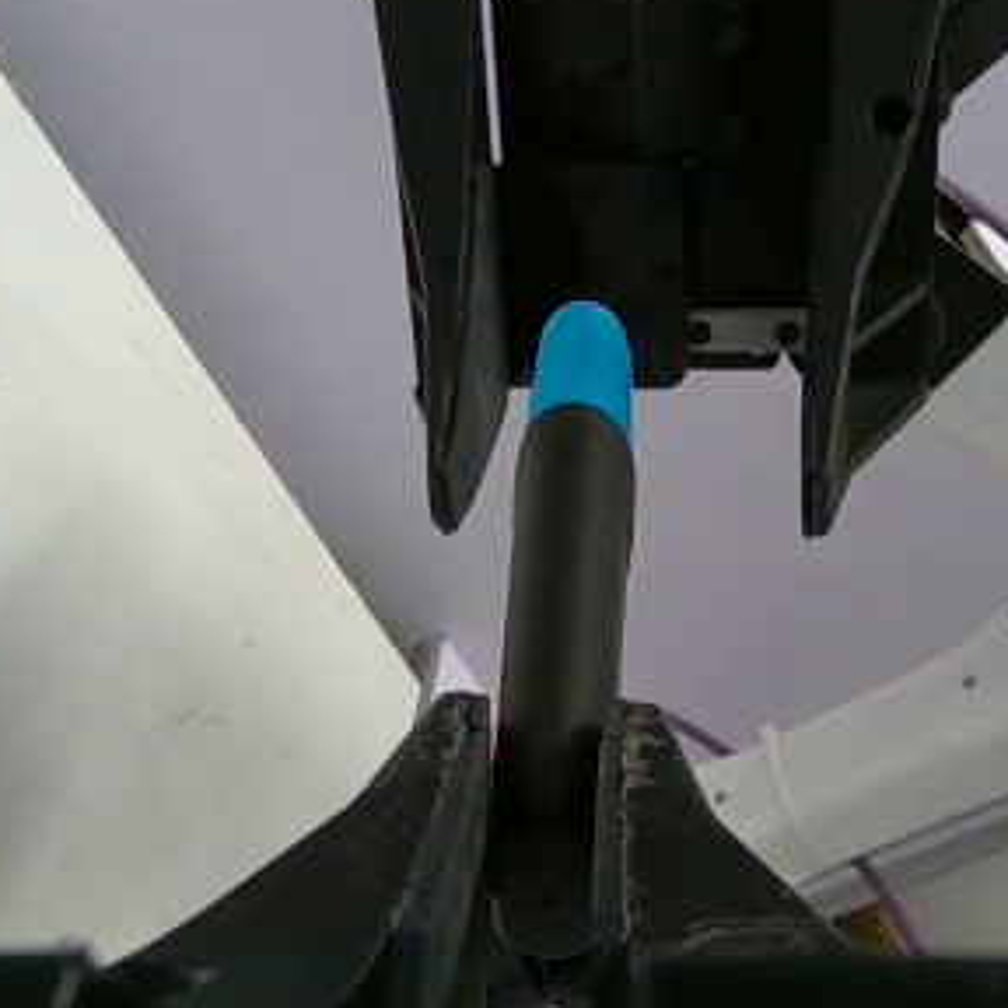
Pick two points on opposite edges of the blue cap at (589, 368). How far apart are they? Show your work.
Physical size ≈ 1.4 cm
Edge pixels: (538, 363), (632, 373)
Size in pixels = √((632 − 538)² + (373 − 363)²) = 95 px
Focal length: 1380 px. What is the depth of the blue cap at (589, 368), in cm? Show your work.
Distance from the camera = focal length × physical size ÷ size in pixels = 1380 × 1.4 ÷ 95 = 20.3 cm
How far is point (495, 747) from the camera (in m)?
0.14
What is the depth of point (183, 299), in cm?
80.7
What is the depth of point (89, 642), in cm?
54.7
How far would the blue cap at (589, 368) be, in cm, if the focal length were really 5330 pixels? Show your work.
Distance from the camera = focal length × physical size ÷ size in pixels = 5330 × 1.4 ÷ 95 = 78.5 cm
